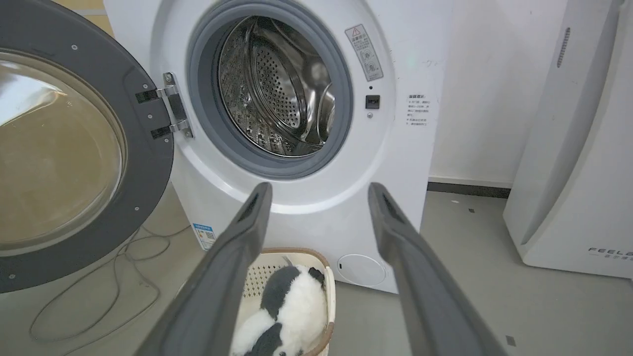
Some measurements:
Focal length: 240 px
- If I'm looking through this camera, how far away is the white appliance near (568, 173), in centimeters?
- About 50.5 cm from the camera.
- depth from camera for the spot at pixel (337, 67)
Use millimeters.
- The camera is 382 mm from the spot at pixel (337, 67).
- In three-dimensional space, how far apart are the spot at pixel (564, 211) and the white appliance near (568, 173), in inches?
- Estimated: 3.3 in.
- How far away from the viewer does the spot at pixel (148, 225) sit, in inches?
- It's 37.6 in away.
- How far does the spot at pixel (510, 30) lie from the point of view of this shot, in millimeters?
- The camera is 663 mm from the spot at pixel (510, 30).
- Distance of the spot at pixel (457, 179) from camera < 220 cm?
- Yes
